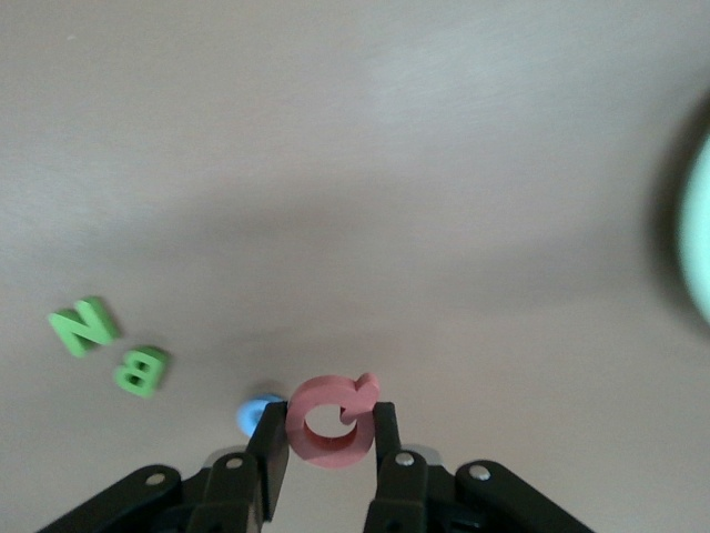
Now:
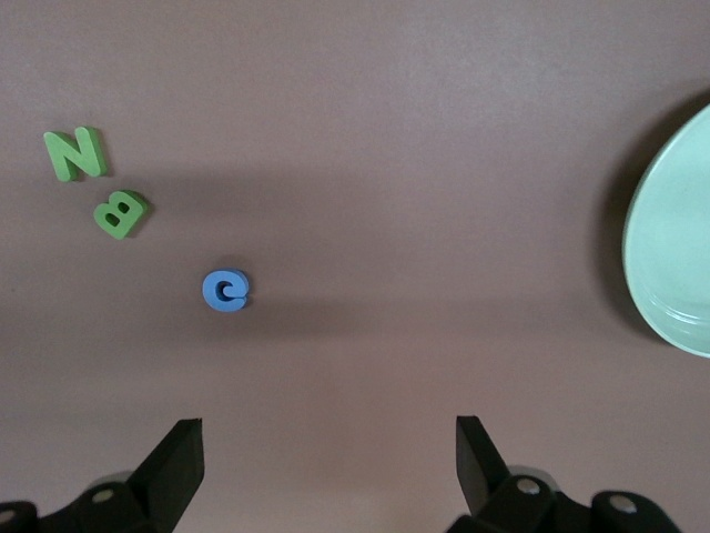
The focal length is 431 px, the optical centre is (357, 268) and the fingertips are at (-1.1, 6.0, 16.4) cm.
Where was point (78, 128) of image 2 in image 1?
[77, 302]
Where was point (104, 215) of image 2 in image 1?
[126, 378]
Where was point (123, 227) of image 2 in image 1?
[147, 384]
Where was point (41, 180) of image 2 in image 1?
[57, 360]
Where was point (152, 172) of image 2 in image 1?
[161, 323]
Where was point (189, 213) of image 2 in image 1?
[207, 352]
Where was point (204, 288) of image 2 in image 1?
[240, 420]
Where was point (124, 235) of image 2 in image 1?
[151, 391]
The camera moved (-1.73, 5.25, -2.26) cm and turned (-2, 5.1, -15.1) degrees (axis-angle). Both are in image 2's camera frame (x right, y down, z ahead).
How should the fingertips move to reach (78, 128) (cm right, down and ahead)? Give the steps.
In image 1: (77, 302)
Lens distortion: small
Corrected for the turn = (77, 302) rotated by (2, -5.1, 15.1) degrees = (22, 205)
Shift in y = 205 - 128 = 77 px
Pixels from centre = 205 - 268 = -63 px
Depth = (focal length · move down - pixels from centre · move ahead) / shift = (431 · 5.25 - (-63) · (-2.26)) / 77 = (2262.75 - 142.38) / 77 = 2120.37 / 77 = 27.5 cm
Right of the camera ≈ -18.1 cm
Down from the camera ≈ -9.1 cm
From the fingertips = (right, down, depth) - fingertips = (-18.1, -9.1, 27.5) - (-1.1, 6.0, 16.4) = (-17.0, -15.1, 11.1) cm
Would the fingertips close on that exact spot? no
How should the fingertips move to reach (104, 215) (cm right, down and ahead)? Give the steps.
In image 1: (126, 378)
Lens distortion: small
Corrected for the turn = (126, 378) rotated by (2, -5.1, 15.1) degrees = (56, 296)
Shift in y = 296 - 215 = 81 px
Pixels from centre = 296 - 268 = 28 px
Depth = (focal length · move down - pixels from centre · move ahead) / shift = (431 · 5.25 - 28 · (-2.26)) / 81 = (2262.75 - (-63.28)) / 81 = 2326.03 / 81 = 28.7 cm
Right of the camera ≈ -17.1 cm
Down from the camera ≈ -3.5 cm
From the fingertips = (right, down, depth) - fingertips = (-17.1, -3.5, 28.7) - (-1.1, 6.0, 16.4) = (-16.0, -9.5, 12.3) cm
Would the fingertips close on that exact spot? no
